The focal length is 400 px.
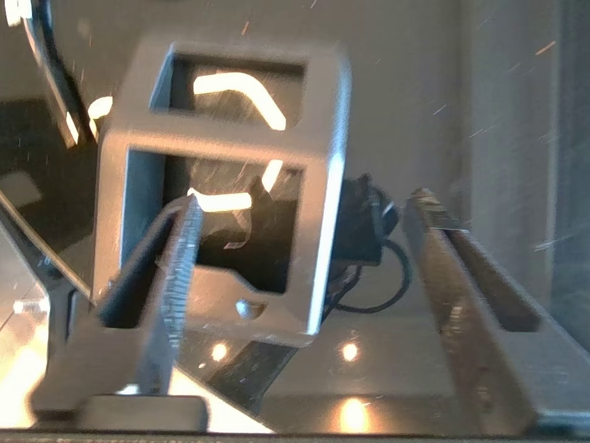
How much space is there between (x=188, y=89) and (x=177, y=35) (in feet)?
0.08

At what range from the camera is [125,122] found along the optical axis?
0.15 meters

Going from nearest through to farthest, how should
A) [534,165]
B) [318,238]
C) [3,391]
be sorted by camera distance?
[318,238] → [534,165] → [3,391]

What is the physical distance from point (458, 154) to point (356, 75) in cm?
6.0

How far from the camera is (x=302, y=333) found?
154 millimetres

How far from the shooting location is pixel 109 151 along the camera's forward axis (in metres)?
0.15

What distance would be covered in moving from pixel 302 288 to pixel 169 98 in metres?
0.10

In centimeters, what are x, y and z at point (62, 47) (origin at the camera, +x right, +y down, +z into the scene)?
(-11.7, -8.8, 18.9)

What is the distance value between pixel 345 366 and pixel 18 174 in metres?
0.21

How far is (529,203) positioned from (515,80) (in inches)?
2.22

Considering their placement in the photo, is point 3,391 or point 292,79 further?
point 3,391

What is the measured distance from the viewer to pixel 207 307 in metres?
0.15

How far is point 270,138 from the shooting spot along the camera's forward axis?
0.487ft

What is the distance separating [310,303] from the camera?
0.15 meters

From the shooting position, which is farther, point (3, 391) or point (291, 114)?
point (3, 391)

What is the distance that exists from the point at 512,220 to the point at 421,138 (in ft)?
0.19

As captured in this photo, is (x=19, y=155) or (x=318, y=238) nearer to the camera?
(x=318, y=238)

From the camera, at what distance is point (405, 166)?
0.613ft

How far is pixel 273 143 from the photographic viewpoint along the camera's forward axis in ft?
0.48

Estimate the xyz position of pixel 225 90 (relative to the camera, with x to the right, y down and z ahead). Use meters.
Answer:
(-0.031, -0.059, 0.173)

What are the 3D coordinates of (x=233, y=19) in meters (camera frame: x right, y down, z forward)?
(-0.029, -0.094, 0.180)

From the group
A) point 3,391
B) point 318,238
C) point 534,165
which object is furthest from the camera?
point 3,391

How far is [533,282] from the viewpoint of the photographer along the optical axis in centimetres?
19.2
